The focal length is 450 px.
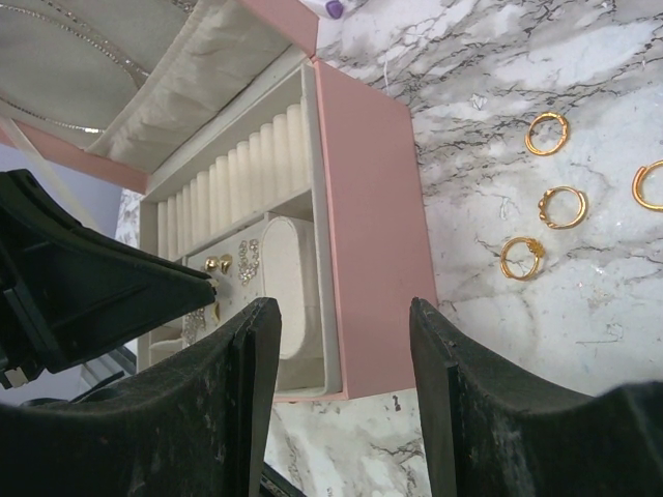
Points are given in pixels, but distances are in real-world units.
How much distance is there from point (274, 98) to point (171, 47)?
6.2 centimetres

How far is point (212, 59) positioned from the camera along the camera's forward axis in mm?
256

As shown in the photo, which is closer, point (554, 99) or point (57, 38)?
point (554, 99)

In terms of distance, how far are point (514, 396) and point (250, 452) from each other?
0.068m

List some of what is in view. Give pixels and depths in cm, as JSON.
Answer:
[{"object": "pink box", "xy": [372, 227], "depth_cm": 22.9}]

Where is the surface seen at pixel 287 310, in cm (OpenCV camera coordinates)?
(-2.1, 3.0, 21.9)

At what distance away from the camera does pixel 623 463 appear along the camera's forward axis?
0.106ft

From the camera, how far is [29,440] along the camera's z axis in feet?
0.144

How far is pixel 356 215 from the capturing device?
0.223m

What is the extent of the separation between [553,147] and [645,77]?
4.7 cm

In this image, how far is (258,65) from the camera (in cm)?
26.3

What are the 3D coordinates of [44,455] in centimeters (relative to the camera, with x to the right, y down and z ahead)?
(-2.8, 2.0, 4.6)

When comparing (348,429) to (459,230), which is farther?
(348,429)

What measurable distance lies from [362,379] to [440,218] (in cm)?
10.9

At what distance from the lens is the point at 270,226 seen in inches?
9.34

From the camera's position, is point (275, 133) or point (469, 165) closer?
point (469, 165)

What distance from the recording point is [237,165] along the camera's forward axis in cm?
30.5

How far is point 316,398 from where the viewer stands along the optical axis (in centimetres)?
19.9
